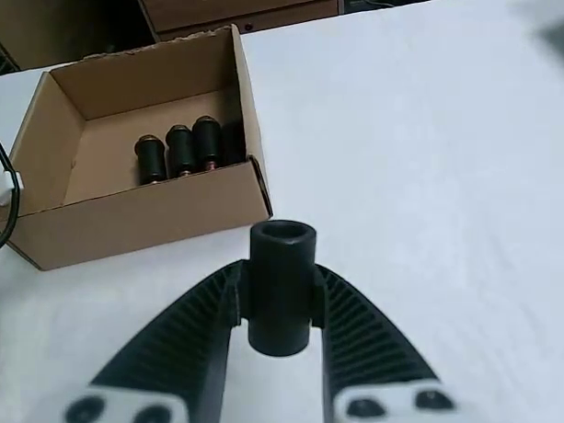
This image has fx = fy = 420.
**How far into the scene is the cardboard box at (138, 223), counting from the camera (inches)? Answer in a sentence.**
From the lens, the cardboard box at (138, 223) is about 9.2 in away.

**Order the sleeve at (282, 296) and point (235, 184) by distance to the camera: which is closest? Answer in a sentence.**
Between the sleeve at (282, 296) and point (235, 184), the one more in the foreground is the sleeve at (282, 296).

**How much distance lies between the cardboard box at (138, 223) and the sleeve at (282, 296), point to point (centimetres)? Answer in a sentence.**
From the cardboard box at (138, 223) to the sleeve at (282, 296) it is 13.6 cm.

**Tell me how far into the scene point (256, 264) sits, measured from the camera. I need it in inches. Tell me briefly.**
From the lens, point (256, 264) is about 5.0 in away.

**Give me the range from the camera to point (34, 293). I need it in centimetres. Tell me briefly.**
The z-distance from the camera to point (34, 293) is 24.6 cm.

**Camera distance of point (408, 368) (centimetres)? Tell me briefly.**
From the lens, point (408, 368) is about 8.7 cm away.

